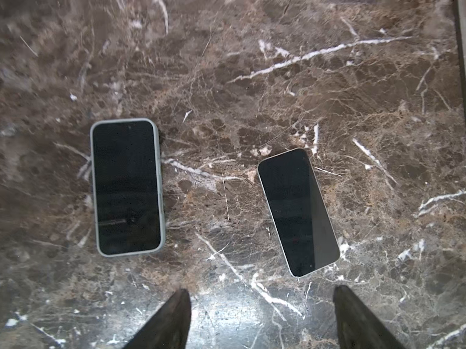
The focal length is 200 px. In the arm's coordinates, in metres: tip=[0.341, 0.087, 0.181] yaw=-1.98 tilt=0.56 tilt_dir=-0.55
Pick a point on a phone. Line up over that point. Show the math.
Phone: at (300, 218)
Where the gripper would land: (252, 237)
Error right in the image: about 0.062 m
Error up in the image: about 0.023 m
Image right, in the arm's axes = (cos(yaw), sin(yaw)) = (cos(-1.98), sin(-1.98)) = (-0.398, -0.917)
Image up, in the arm's axes = (-sin(yaw), cos(yaw)) = (0.917, -0.398)
Move = error right * image right + error up * image up = 0.062 * (-0.398, -0.917) + 0.023 * (0.917, -0.398) = (-0.004, -0.066) m
Target = tip + move = (0.341, 0.087) + (-0.004, -0.066) = (0.337, 0.021) m
Length of the move = sqrt((-0.004)^2 + (-0.066)^2) = 0.066 m
Lined up before the move (within 0.02 m)? 0.066 >= 0.02, so no
